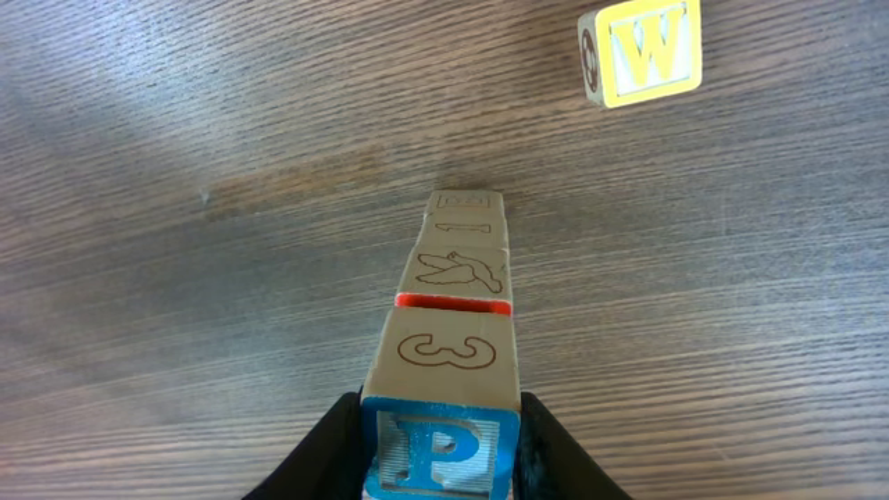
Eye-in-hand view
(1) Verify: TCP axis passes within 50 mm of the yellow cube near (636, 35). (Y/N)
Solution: N
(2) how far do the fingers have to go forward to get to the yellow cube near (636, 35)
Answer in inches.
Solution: 3.2 in from the fingertips.
